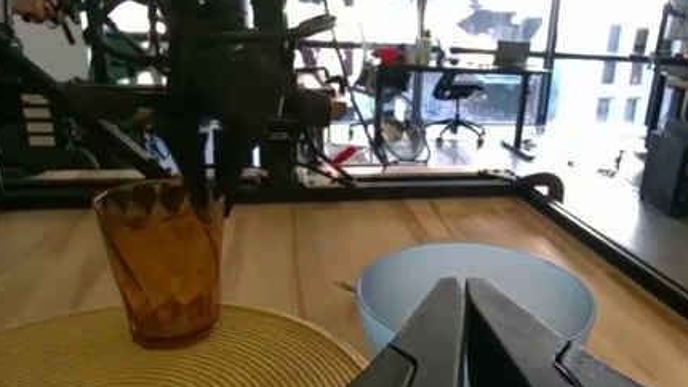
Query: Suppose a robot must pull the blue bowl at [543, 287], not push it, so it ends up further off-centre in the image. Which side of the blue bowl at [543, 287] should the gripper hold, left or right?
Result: Right.
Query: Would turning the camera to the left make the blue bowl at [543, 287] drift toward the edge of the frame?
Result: Yes.
